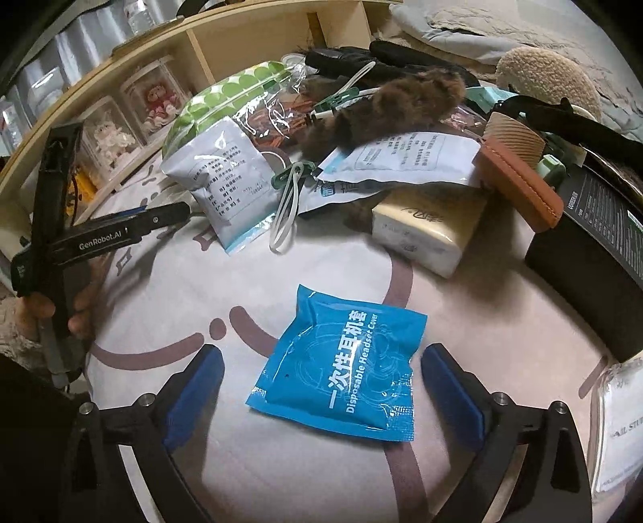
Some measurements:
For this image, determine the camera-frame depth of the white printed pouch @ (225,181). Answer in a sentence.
Along the camera's viewing axis, the white printed pouch @ (225,181) is 0.154 meters out.

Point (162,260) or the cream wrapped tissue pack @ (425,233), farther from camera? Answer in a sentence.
Of point (162,260) and the cream wrapped tissue pack @ (425,233), the more remote from the camera is point (162,260).

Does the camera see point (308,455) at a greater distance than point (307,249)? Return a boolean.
False

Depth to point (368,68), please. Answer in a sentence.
The distance from the camera to point (368,68) comes out to 0.170 meters.

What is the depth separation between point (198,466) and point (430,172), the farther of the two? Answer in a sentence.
Depth-wise, point (430,172) exceeds point (198,466) by 0.031 meters.

